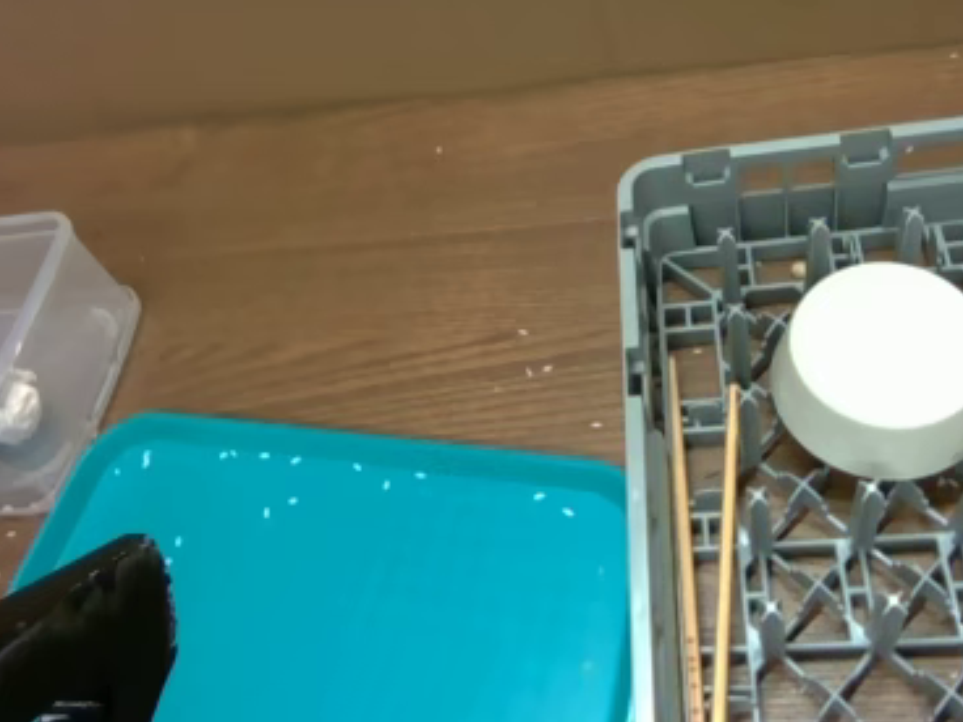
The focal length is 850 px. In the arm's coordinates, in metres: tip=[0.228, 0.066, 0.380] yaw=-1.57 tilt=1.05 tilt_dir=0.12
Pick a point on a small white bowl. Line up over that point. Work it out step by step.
Small white bowl: pixel (883, 380)
Going straight down, the gripper lands: below the picture
Gap right in the picture ≈ 0.096 m
Gap up in the picture ≈ 0.174 m
Picture right, in the arm's axes = (cos(yaw), sin(yaw)) = (cos(-1.57), sin(-1.57)) = (0.001, -1.000)
Picture up, in the arm's axes = (-sin(yaw), cos(yaw)) = (1.000, 0.001)
Move = gap right × picture right + gap up × picture up = 0.096 × (0.001, -1.000) + 0.174 × (1.000, 0.001) = (0.174, -0.096) m
Goal = tip + move = (0.228, 0.066) + (0.174, -0.096) = (0.402, -0.030) m
Length of the move = √(0.174² + (-0.096)²) = 0.199 m
Already lined up (within 0.02 m)? 0.199 ≥ 0.02, so no
